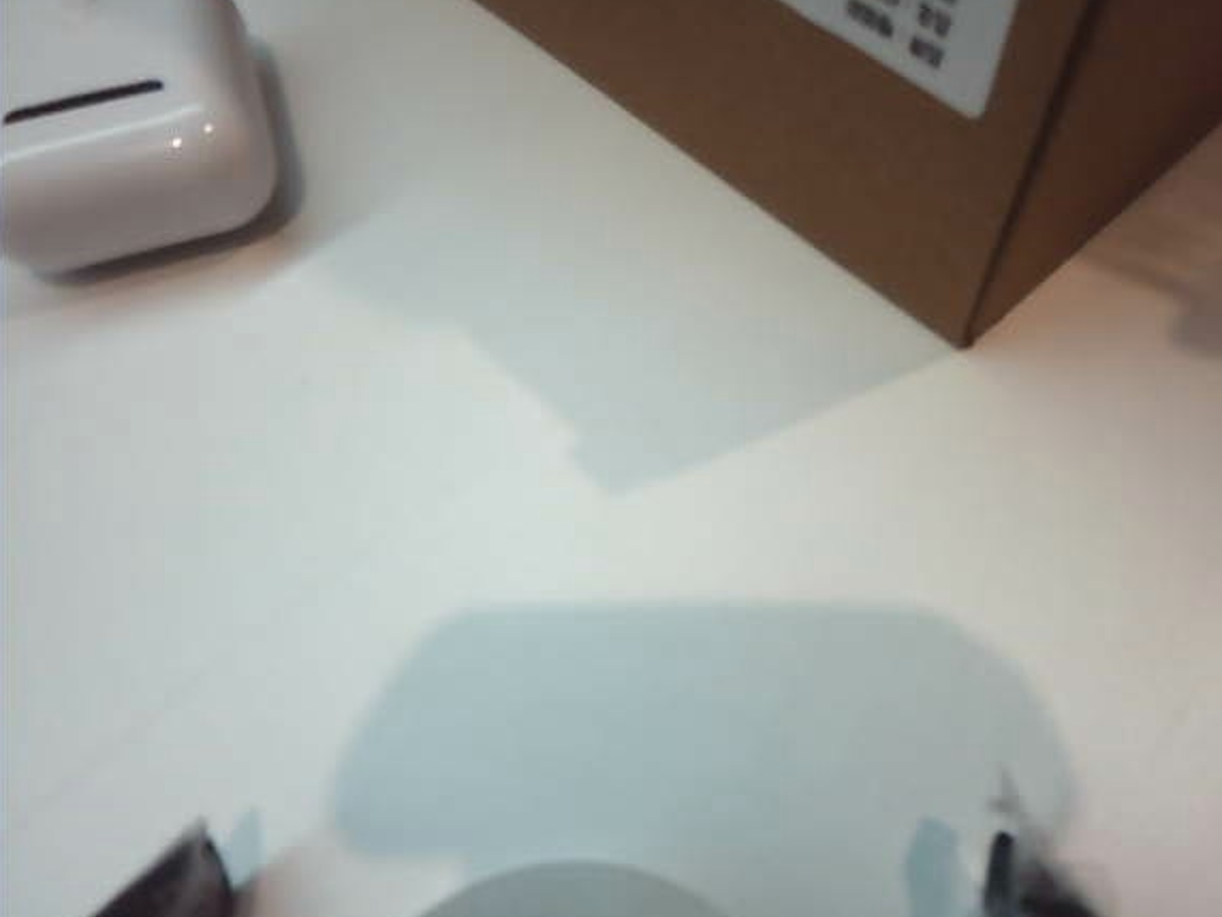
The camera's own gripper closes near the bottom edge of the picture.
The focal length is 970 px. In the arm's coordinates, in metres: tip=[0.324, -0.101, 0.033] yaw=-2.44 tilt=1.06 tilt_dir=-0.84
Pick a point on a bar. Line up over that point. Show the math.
Bar: at (86, 101)
Where the gripper would land: (602, 881)
Offset right in the picture ~ -0.072 m
Offset up in the picture ~ 0.092 m
Picture right, in the arm's axes = (cos(yaw), sin(yaw)) = (cos(-2.44), sin(-2.44)) = (-0.764, -0.645)
Picture up, in the arm's axes = (-sin(yaw), cos(yaw)) = (0.645, -0.764)
Move = offset right * picture right + offset up * picture up = -0.072 * (-0.764, -0.645) + 0.092 * (0.645, -0.764) = (0.114, -0.024) m
Goal = tip + move = (0.324, -0.101) + (0.114, -0.024) = (0.438, -0.125) m
Distance to move = sqrt(0.114**2 + (-0.024)**2) = 0.116 m
Already lined up (within 0.02 m)? 0.116 >= 0.02, so no
